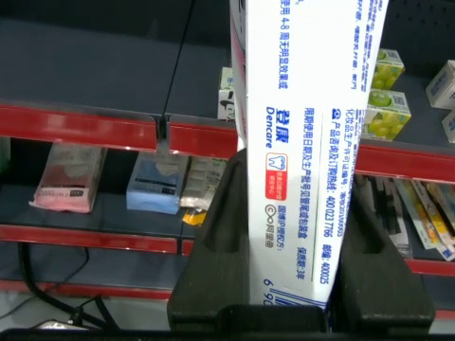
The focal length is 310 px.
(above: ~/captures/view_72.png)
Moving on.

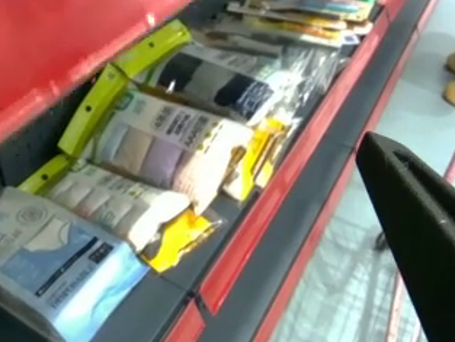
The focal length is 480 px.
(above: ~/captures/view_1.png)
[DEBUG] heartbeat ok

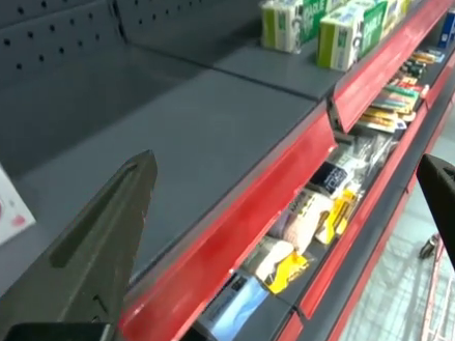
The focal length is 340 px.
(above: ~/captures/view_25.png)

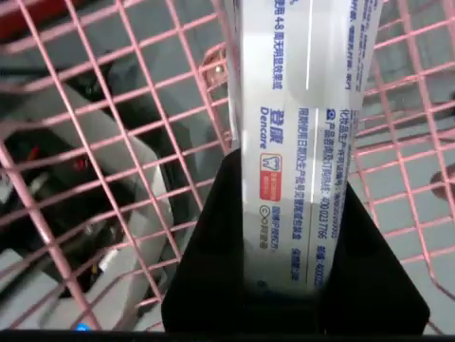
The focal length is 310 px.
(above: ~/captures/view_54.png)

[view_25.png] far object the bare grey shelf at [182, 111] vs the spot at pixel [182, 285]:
bare grey shelf at [182, 111]
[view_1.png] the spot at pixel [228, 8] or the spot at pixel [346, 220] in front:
spot at pixel [228, 8]
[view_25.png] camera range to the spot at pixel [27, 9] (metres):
0.395
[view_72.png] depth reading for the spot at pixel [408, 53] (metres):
0.484
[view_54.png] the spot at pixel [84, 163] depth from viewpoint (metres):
0.635
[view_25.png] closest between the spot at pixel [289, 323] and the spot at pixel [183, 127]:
spot at pixel [183, 127]
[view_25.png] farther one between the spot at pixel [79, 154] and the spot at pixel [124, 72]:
spot at pixel [124, 72]
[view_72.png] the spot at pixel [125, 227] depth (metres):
0.734
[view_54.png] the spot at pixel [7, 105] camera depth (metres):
0.640
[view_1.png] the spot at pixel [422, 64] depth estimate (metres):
1.901
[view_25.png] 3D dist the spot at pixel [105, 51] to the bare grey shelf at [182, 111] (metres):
0.199
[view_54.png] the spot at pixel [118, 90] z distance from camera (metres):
0.815
